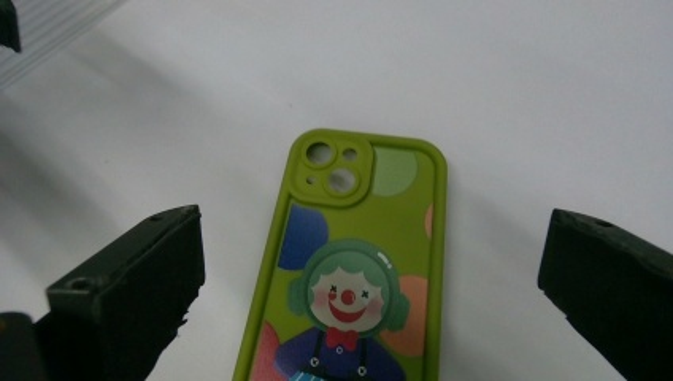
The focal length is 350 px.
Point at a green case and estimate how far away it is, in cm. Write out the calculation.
Position in the image: (345, 319)
Opposite edges: (264, 254), (442, 262)
Apparent size = sqrt((442 - 264)^2 + (262 - 254)^2) = 178 px
Physical size: about 7.5 cm
Distance = focal length * physical size / apparent size = 350 * 7.5 / 178 = 14.7 cm
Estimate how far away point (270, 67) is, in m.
0.21
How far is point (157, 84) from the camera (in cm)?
21.1
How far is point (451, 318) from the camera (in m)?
0.14
